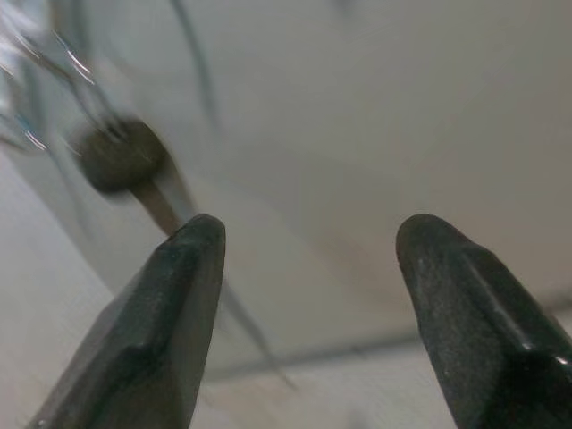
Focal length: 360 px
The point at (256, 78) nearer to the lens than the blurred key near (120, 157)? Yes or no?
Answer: Yes
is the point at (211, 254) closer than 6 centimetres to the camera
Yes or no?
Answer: No
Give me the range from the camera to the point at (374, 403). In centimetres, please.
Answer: Around 15.1 centimetres.
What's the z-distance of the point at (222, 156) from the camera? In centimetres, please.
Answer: It's 12.5 centimetres away.
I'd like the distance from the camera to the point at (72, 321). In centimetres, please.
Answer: Somewhere near 23.8 centimetres.
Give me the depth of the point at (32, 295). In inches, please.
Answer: That's 9.8 inches.
